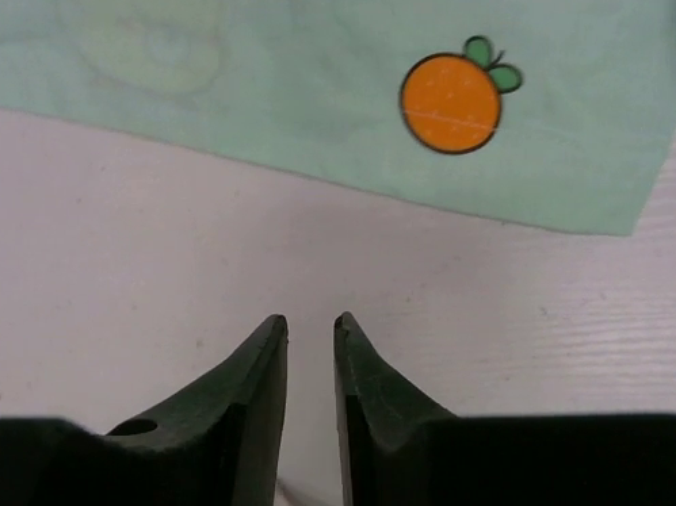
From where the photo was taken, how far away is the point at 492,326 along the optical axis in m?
0.21

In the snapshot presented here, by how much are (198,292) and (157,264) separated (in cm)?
2.2

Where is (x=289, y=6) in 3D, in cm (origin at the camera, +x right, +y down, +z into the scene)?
(-1.8, -8.9, 19.1)

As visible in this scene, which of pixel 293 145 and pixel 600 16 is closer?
pixel 600 16

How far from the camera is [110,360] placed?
252 mm

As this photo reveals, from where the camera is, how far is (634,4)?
169mm

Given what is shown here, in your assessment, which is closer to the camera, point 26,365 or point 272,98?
point 272,98

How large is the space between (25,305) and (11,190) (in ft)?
0.18

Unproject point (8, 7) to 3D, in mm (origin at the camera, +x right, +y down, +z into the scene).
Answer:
(-135, -101, 215)

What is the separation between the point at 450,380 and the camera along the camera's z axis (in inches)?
8.48

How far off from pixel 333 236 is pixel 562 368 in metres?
0.10

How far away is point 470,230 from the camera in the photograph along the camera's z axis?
19.8cm

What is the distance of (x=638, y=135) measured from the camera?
17.8 centimetres

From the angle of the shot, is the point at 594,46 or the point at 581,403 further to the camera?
the point at 581,403

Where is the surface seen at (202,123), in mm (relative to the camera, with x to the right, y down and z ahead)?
(-53, -51, 210)

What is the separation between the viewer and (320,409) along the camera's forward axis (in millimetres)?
232

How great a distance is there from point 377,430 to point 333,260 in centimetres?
14.6

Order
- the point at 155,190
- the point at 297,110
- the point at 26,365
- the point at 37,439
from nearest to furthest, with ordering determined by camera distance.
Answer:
the point at 37,439, the point at 297,110, the point at 155,190, the point at 26,365

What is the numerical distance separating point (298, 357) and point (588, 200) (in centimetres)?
12.8

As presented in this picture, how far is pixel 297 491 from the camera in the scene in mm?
246

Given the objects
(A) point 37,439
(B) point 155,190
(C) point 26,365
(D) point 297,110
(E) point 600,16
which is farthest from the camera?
(C) point 26,365

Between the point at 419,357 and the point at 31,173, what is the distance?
186mm

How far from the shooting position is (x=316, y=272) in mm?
216
